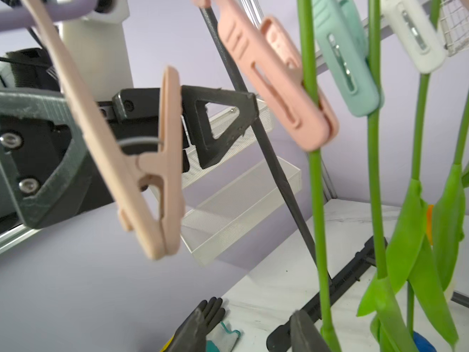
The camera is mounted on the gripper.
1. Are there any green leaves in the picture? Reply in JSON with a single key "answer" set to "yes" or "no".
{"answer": "yes"}
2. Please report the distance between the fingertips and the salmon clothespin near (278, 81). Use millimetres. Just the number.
88
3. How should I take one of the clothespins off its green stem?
Squeeze its handle ends to open the jaws, then lift it away gently.
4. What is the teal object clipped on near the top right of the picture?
A plastic clothespin
